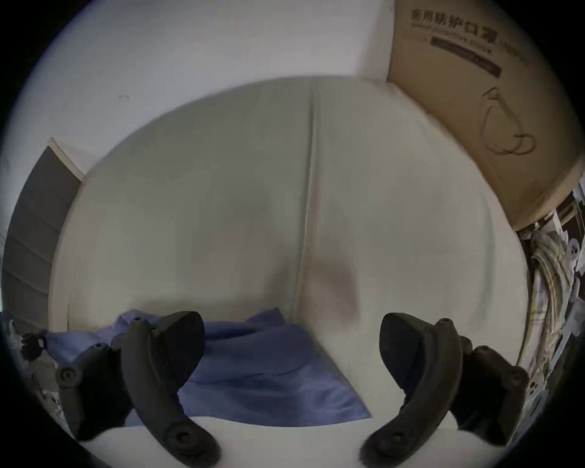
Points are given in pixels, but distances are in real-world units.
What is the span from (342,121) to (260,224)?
212 mm

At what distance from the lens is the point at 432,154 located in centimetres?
19.0

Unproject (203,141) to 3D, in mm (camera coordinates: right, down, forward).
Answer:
(-150, -157, 241)

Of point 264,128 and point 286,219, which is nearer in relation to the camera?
point 286,219

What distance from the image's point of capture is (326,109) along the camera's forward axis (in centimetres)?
25.0

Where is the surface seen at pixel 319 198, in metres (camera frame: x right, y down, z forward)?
(0.027, -0.036, 0.167)

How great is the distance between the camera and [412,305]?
11.5cm

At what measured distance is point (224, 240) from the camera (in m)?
0.157

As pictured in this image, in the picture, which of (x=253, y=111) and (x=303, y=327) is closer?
(x=303, y=327)

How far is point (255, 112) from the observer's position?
26.7 cm

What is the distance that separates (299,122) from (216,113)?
20.7 centimetres

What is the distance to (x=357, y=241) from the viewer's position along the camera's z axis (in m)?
0.145

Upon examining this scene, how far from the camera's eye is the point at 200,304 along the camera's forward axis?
0.432 feet

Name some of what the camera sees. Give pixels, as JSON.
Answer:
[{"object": "shirt", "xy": [260, 379]}]

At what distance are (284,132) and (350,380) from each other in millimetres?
296

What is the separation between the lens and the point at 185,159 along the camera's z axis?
0.225 meters

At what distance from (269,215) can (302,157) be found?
3.48 inches

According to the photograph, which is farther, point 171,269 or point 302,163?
point 302,163
